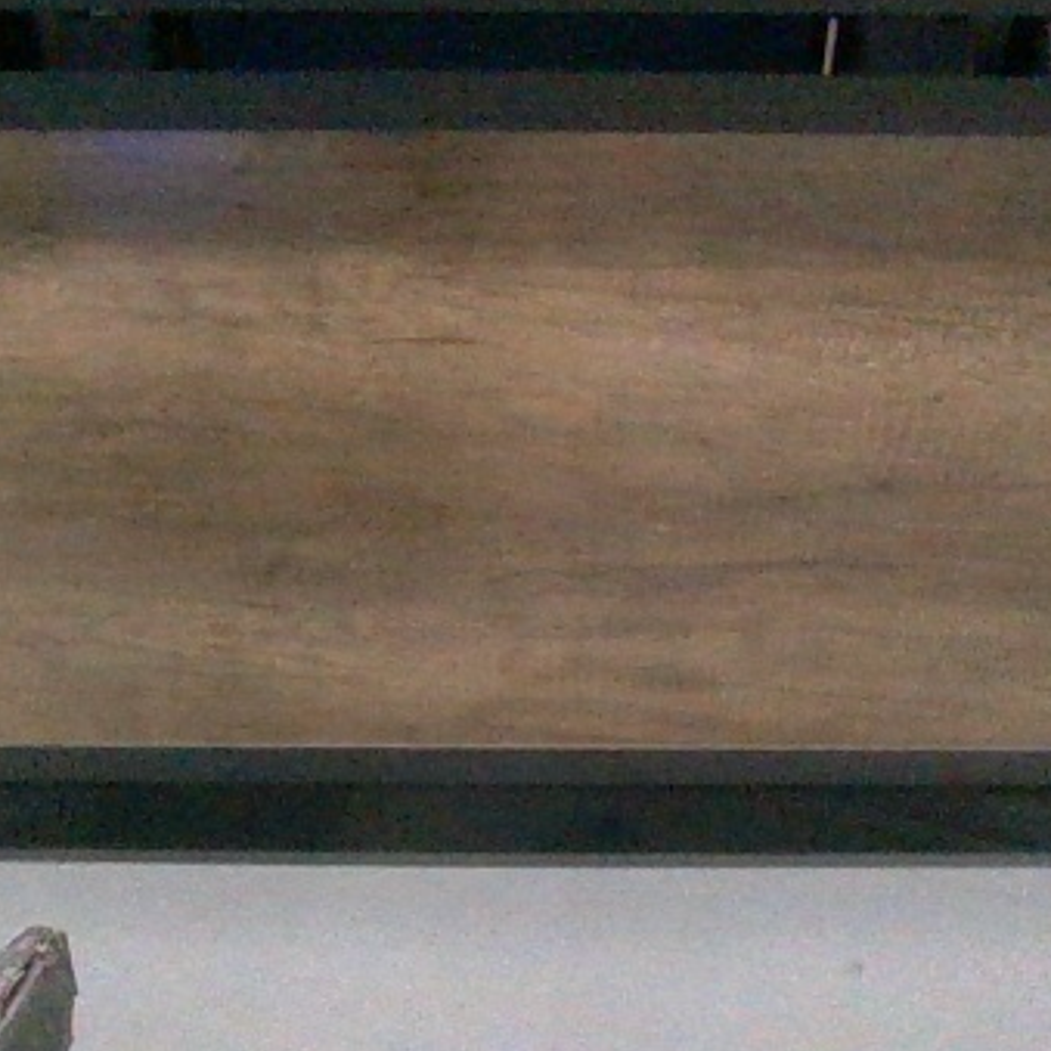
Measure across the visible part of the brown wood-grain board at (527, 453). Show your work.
Real span ~ 38.0 cm
Endpoints: (526, 746), (530, 136)
Apparent span = sqrt((530 - 526)**2 + (746 - 136)**2) = 610 px
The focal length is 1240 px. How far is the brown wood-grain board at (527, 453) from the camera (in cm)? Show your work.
Depth = focal length * real span / apparent span = 1240 * 38.0 / 610 = 77.2 cm
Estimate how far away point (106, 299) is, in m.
0.681
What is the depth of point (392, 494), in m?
0.743
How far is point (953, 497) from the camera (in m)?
0.745
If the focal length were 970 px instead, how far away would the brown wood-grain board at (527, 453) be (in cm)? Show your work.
Depth = focal length * real span / apparent span = 970 * 38.0 / 610 = 60.4 cm
